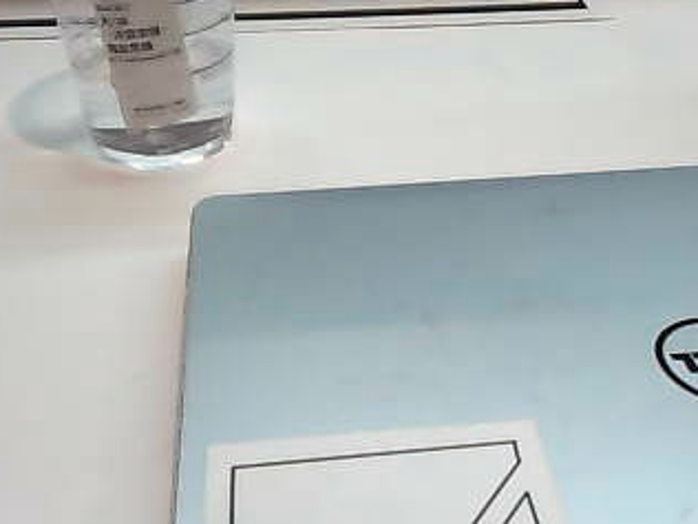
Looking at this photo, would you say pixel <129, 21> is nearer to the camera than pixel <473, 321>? no
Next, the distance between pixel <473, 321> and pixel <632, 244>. ~7.4 cm
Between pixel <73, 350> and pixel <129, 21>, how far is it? ~13.5 cm
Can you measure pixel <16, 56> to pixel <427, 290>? ~31.4 cm
